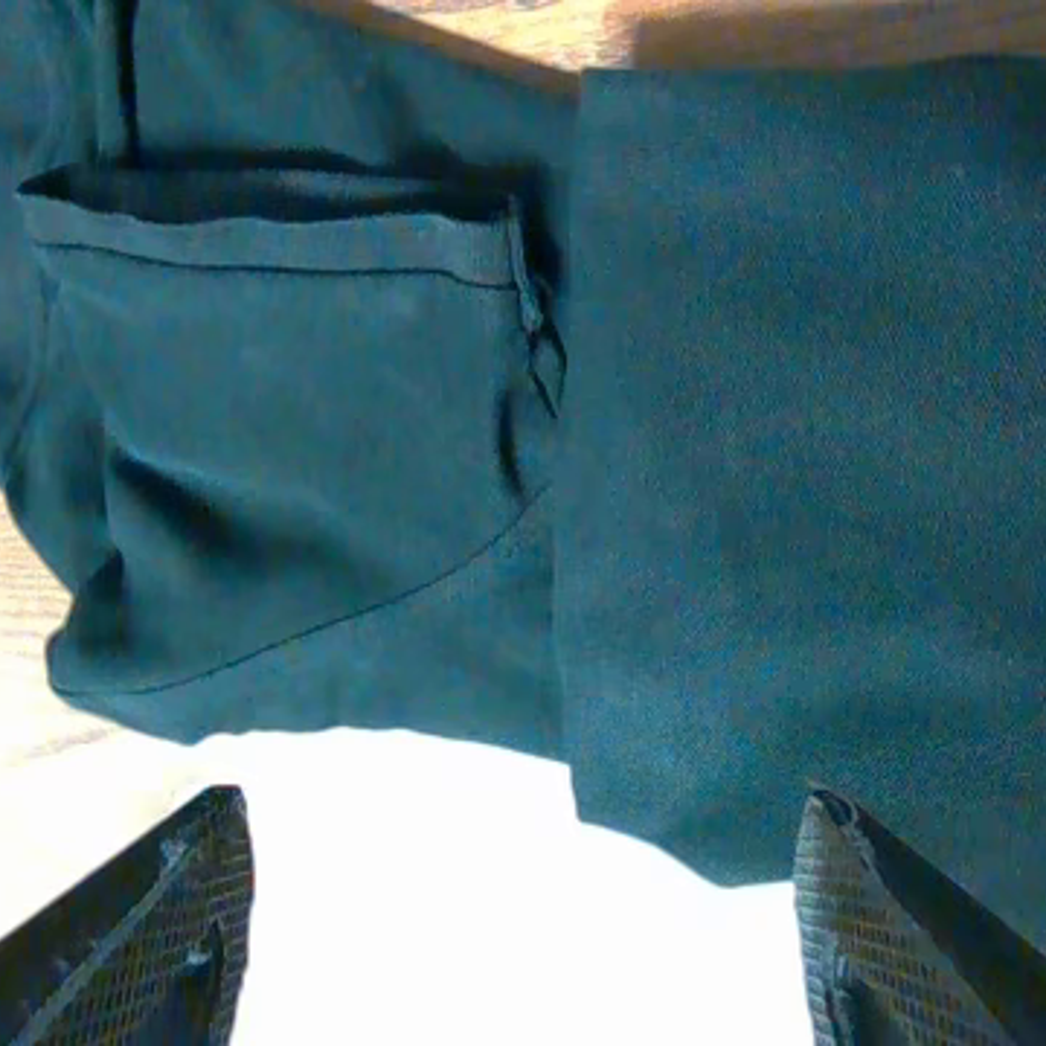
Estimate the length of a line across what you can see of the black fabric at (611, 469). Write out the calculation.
True span ~ 16.3 cm
Edges: (593, 819), (632, 74)
Span in pixels = sqrt((632 - 593)**2 + (819 - 74)**2) = 746 px
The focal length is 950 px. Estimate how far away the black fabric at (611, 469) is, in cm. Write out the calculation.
Distance from the camera = focal length * true span / span in pixels = 950 * 16.3 / 746 = 20.8 cm
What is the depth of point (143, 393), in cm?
26.8
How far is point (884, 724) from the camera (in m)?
0.184
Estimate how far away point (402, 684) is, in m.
0.257
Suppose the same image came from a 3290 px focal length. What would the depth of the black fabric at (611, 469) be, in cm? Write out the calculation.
Distance from the camera = focal length * true span / span in pixels = 3290 * 16.3 / 746 = 71.9 cm
